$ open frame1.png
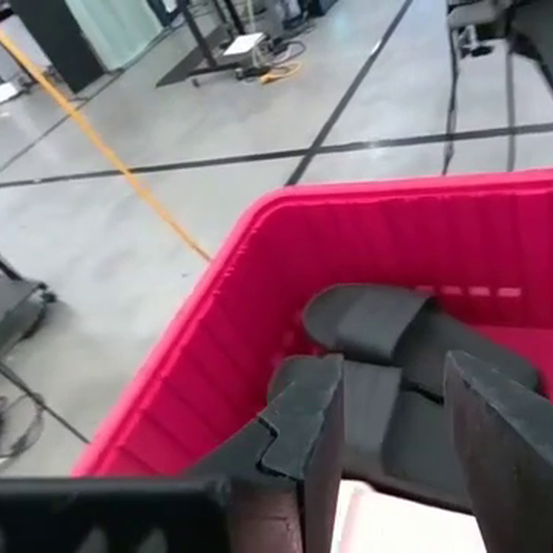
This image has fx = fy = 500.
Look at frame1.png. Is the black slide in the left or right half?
right
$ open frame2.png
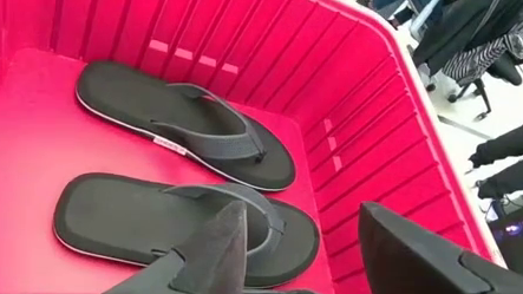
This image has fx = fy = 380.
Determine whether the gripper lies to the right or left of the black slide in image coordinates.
right
